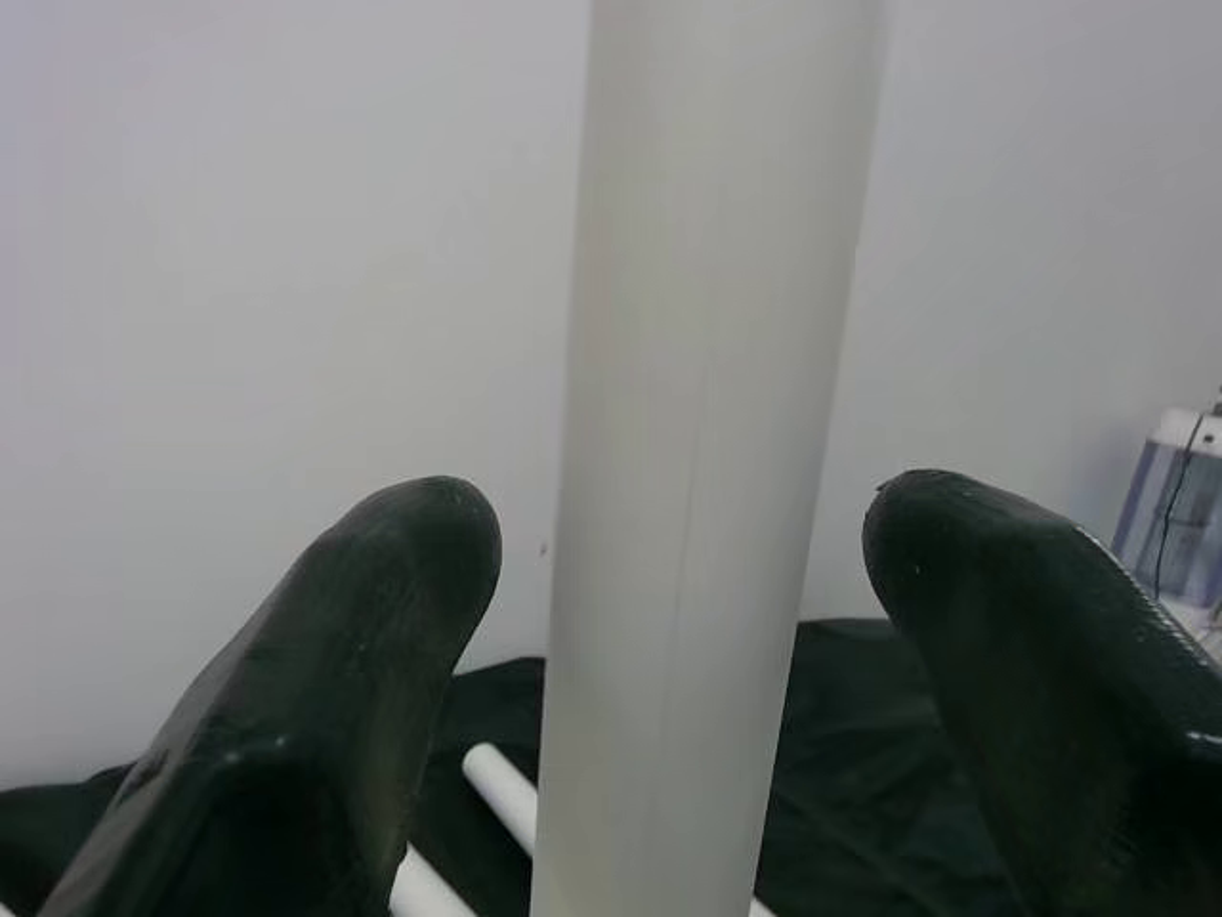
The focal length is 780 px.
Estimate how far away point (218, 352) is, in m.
0.457
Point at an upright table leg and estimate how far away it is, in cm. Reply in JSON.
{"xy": [707, 440], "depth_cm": 8.6}
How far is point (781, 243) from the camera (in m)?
0.081
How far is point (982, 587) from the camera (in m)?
0.076
